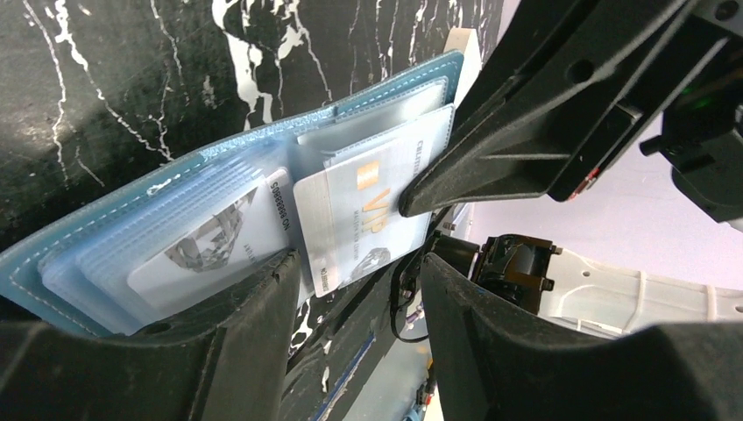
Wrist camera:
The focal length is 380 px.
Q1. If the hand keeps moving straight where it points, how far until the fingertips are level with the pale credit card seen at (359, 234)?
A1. About 0.011 m

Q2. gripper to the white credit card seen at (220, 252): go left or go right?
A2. Left

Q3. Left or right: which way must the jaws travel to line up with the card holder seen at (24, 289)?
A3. Left

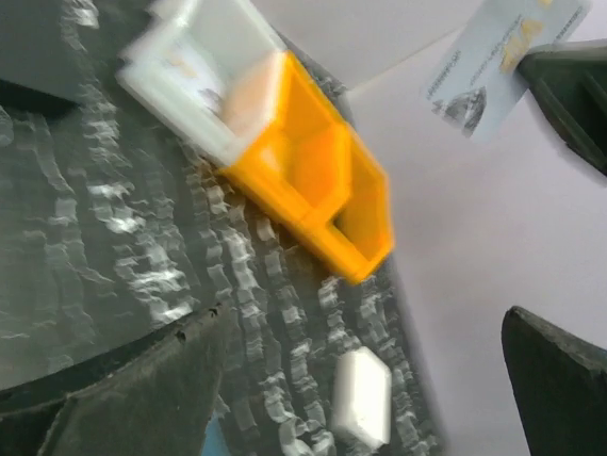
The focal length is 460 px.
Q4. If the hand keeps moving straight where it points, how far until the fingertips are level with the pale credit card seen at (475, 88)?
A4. About 0.145 m

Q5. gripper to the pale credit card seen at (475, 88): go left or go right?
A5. Right

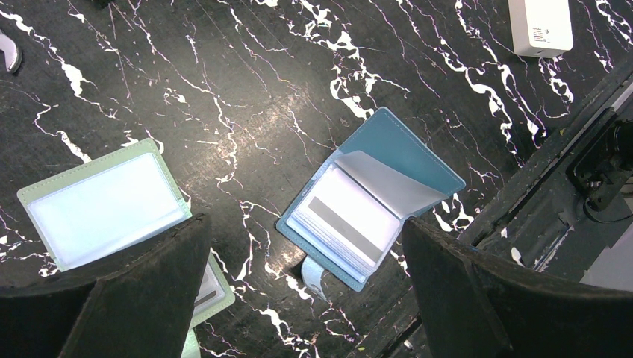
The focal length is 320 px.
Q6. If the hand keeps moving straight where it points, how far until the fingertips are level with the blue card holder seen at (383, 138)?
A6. About 0.127 m

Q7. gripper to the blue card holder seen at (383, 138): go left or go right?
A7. Right

